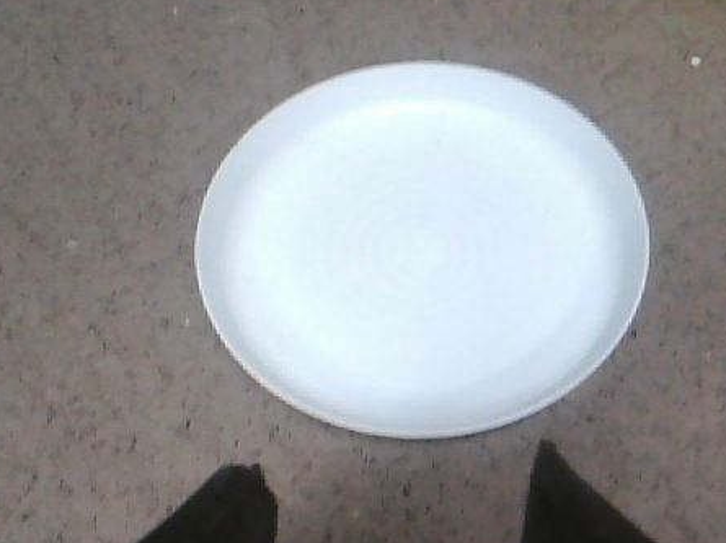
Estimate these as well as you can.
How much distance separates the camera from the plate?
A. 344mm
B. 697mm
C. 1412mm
A. 344mm

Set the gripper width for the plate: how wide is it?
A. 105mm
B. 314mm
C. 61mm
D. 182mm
D. 182mm

